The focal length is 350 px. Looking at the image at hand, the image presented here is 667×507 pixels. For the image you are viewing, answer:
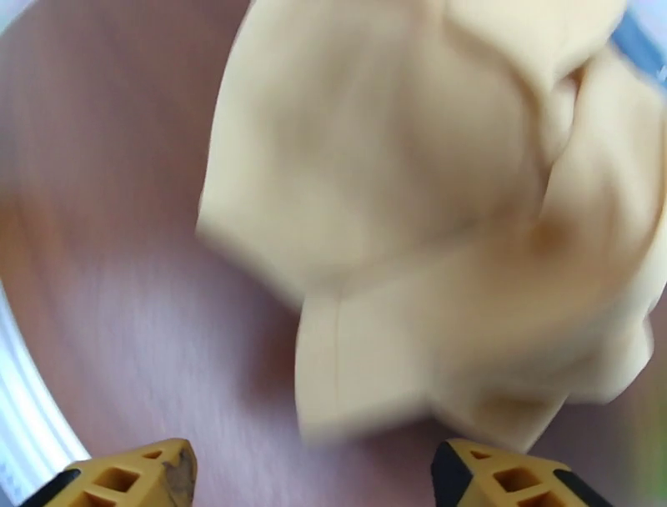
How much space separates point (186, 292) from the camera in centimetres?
16.1

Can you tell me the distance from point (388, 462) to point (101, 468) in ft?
0.47

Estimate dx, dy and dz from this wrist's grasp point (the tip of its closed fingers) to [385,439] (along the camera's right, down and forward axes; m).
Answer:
(0.028, 0.034, 0.074)

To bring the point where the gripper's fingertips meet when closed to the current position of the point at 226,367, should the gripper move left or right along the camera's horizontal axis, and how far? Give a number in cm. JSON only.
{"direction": "left", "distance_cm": 5.0}

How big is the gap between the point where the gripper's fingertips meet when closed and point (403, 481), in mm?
104

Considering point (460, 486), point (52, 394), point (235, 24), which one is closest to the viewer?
point (460, 486)

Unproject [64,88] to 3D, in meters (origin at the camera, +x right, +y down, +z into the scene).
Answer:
(-0.186, -0.133, 0.162)

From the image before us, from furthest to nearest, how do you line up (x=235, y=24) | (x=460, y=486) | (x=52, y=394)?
1. (x=235, y=24)
2. (x=52, y=394)
3. (x=460, y=486)

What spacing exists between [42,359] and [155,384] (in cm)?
8.5

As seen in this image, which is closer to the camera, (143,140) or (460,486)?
(460,486)

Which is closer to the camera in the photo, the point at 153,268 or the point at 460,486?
the point at 460,486

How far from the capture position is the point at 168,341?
159mm

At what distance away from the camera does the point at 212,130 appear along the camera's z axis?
0.549 ft

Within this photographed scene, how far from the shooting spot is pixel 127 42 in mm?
168

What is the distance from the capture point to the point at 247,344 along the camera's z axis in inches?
6.38

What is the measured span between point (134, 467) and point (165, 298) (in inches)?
4.21

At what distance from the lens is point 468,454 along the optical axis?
3.02 inches

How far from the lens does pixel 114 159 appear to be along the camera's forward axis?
0.16 m

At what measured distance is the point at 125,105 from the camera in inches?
6.49

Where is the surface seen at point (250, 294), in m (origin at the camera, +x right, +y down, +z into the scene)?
(-0.036, 0.009, 0.164)

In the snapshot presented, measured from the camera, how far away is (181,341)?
160 mm

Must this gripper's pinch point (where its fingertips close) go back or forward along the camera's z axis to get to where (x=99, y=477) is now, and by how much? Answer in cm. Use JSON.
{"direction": "back", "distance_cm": 3.2}

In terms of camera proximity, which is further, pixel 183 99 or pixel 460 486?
pixel 183 99

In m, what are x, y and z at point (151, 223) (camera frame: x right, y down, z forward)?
(-0.090, -0.027, 0.162)

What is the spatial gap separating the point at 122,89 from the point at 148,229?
9.9 cm

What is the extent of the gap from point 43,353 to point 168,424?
93 mm

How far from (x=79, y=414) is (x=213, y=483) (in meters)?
0.09
